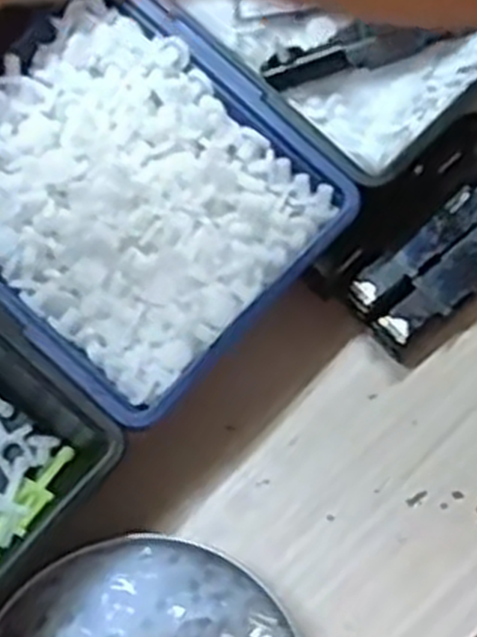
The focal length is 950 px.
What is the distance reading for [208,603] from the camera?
41.0 centimetres

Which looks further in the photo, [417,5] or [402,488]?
[402,488]

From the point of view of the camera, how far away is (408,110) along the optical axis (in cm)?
45.7

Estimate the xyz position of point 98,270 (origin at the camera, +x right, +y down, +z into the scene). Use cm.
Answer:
(-6.0, -2.0, 42.3)

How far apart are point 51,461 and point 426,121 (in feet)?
0.772

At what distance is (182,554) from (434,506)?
0.378 ft

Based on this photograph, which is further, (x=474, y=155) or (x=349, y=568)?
(x=474, y=155)

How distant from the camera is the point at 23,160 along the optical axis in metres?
0.428

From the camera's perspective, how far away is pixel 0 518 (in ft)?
1.413

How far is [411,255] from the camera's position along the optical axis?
1.473ft

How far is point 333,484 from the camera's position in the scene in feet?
1.418

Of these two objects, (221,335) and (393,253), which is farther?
(393,253)

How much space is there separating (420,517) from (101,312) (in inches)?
6.62

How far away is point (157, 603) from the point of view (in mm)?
406

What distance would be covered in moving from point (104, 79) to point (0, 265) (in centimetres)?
9.5

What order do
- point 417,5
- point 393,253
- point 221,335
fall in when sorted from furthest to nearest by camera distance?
point 393,253
point 221,335
point 417,5

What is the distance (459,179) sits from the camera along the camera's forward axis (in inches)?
18.47

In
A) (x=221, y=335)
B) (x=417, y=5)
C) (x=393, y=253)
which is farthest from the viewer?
(x=393, y=253)

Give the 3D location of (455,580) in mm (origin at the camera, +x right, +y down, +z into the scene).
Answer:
(96, 116, 409)

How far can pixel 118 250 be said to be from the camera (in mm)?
422

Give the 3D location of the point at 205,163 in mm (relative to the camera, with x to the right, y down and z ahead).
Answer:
(-14, -68, 432)

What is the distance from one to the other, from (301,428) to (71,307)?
118 mm

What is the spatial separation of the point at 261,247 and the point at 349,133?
0.077m
